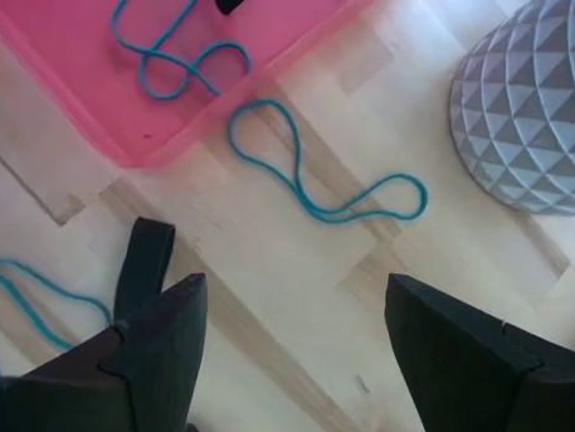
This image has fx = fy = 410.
- Figure out if the end effector must move up or down in its own image frame to point at the pink bin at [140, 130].
= up
- left or right of the gripper, the pink bin?
= left
- From where this photo was taken, how far away is the pink bin (m)? Roughly is fine. Digits only.
= 0.23
